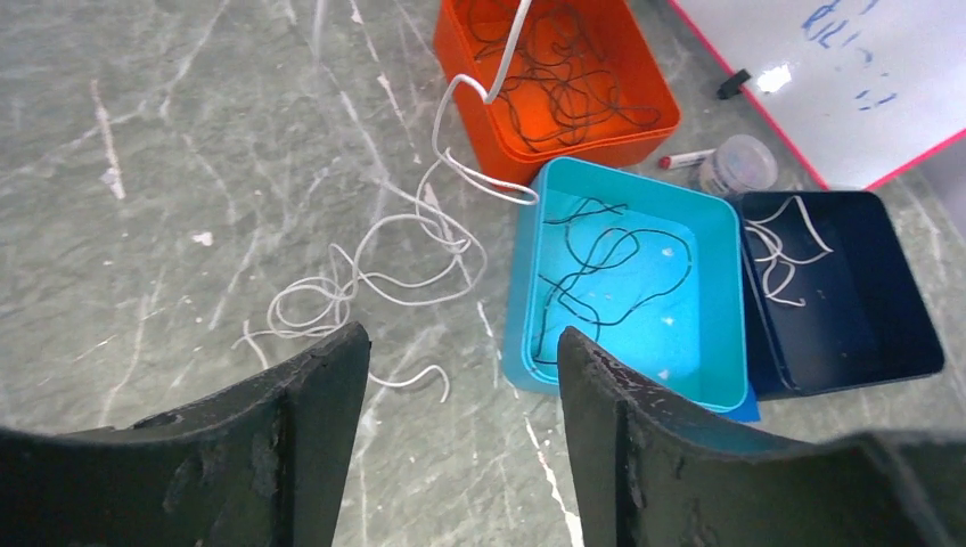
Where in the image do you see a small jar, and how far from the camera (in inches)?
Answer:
<739, 165>, 18.0 in
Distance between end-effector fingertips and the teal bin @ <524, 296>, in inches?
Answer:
8.8
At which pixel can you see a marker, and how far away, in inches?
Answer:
<688, 158>, 19.6 in
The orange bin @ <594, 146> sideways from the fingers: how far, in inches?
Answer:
3.9 to the right
